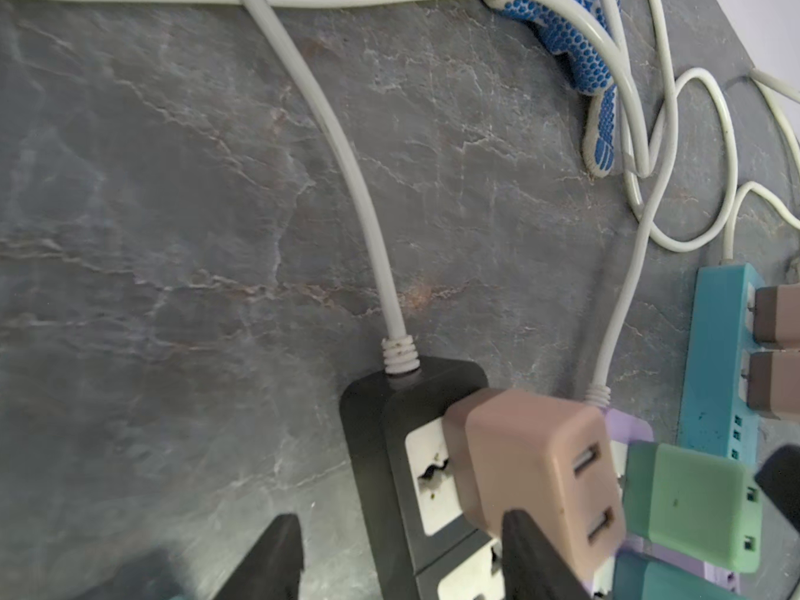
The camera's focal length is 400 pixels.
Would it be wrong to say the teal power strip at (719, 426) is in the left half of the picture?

yes

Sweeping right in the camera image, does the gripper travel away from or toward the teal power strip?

toward

